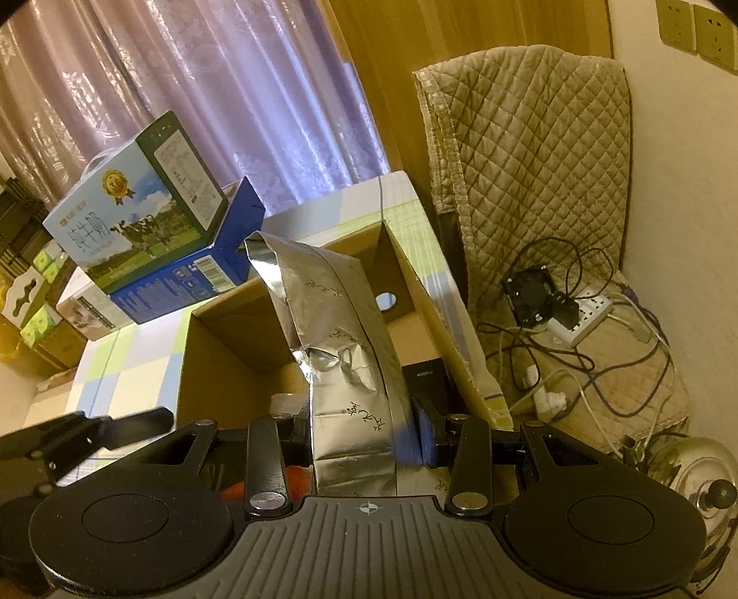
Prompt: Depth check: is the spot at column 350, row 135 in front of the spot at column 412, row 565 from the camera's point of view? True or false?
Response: False.

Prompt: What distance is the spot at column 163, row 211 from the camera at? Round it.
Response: The camera is 41 centimeters from the spot at column 163, row 211.

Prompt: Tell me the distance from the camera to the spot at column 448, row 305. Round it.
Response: The camera is 38 centimeters from the spot at column 448, row 305.

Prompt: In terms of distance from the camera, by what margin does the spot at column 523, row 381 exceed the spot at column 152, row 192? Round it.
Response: I'd say 20 centimeters.

